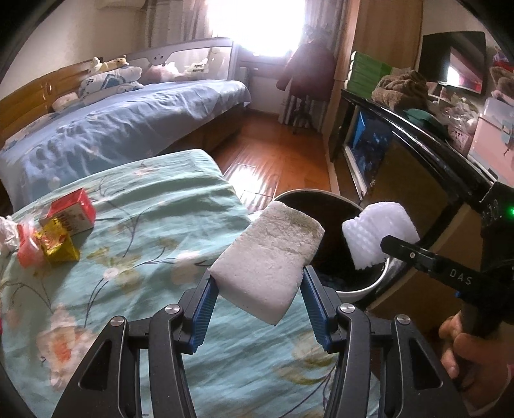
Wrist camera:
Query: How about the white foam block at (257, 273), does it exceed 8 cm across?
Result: no
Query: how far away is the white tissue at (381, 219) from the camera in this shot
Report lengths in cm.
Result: About 17.0 cm from the camera.
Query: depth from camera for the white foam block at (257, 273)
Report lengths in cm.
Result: Approximately 10.5 cm.
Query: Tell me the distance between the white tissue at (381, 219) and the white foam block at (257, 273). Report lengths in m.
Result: Somewhere around 0.140 m.
